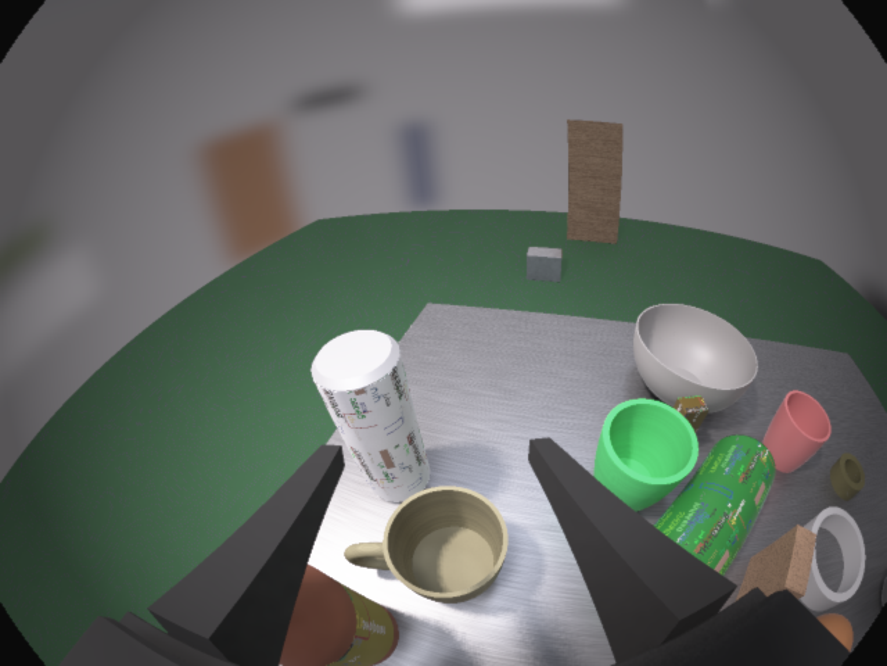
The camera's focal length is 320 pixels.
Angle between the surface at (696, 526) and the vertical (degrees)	69°
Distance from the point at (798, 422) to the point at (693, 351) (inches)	6 inches
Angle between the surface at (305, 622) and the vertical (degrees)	25°
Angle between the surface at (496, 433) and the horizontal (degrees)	0°
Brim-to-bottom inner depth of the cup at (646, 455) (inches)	2 inches
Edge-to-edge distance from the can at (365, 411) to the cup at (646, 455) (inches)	5 inches
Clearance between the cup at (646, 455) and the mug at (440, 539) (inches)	3 inches
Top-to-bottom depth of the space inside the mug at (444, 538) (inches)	2 inches
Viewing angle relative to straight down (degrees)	56°
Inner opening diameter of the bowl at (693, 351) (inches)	5 inches
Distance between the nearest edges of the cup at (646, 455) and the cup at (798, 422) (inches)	5 inches
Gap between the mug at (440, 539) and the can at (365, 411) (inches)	1 inch
